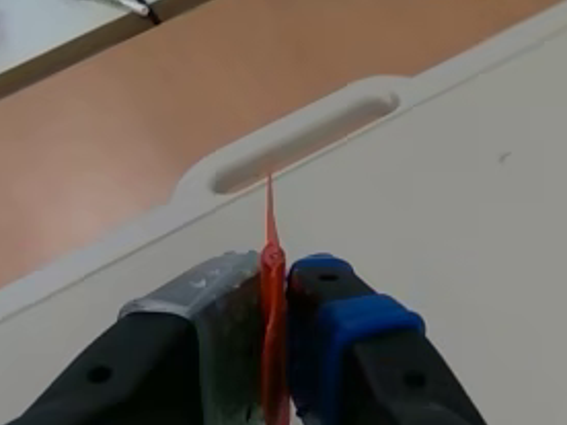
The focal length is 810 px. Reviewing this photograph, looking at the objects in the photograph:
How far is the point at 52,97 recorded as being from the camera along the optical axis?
2.759ft

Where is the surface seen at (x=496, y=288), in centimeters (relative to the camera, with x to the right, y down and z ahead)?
(8.8, 3.1, 32.6)

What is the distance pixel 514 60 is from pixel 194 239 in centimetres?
18.6

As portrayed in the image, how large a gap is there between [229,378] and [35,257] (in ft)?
2.05

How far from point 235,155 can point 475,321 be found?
162 millimetres

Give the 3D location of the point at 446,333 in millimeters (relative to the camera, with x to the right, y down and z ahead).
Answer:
(66, 49, 317)

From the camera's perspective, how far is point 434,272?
1.105 feet

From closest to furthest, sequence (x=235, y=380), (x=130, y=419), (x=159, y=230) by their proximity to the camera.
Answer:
(x=130, y=419), (x=235, y=380), (x=159, y=230)

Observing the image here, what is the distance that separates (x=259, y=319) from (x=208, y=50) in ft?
2.44

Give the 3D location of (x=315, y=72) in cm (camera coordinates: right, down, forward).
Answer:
(3.2, -13.4, 78.7)

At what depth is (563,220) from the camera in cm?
33.9

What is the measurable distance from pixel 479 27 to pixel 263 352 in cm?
71.7

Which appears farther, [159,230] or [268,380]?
[159,230]

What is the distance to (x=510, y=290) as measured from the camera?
1.062 feet

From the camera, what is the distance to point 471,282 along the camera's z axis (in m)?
0.33

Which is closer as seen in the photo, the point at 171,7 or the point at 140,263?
the point at 140,263

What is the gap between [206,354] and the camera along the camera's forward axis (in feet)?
0.34

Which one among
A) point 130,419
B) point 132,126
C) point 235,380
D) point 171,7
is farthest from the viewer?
point 171,7

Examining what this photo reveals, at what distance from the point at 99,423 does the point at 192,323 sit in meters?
0.02

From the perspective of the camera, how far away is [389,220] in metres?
0.36

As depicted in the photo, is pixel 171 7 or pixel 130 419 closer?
pixel 130 419

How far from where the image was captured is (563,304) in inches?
12.35

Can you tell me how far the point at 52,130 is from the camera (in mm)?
807
